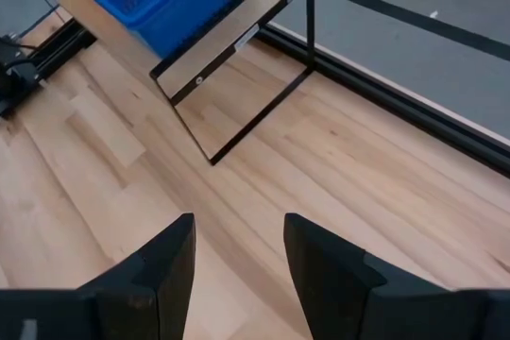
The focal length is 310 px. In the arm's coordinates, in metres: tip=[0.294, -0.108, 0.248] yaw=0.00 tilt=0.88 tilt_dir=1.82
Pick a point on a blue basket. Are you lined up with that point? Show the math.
Blue basket: pixel (163, 20)
Where the gripper would land if lowered vertically: (296, 297)
Gap right in the picture ≈ -0.075 m
Gap up in the picture ≈ 0.214 m
Picture right, in the arm's axes = (cos(yaw), sin(yaw)) = (cos(0.00), sin(0.00)) = (1.000, 0.000)
Picture up, in the arm's axes = (-sin(yaw), cos(yaw)) = (0.000, 1.000)
Move = gap right × picture right + gap up × picture up = -0.075 × (1.000, 0.000) + 0.214 × (0.000, 1.000) = (-0.075, 0.214) m
New position = tip + move = (0.294, -0.108) + (-0.075, 0.214) = (0.219, 0.106) m
Length of the move = √((-0.075)² + 0.214²) = 0.227 m
Lined up (within 0.02 m)? 0.227 ≥ 0.02, so no
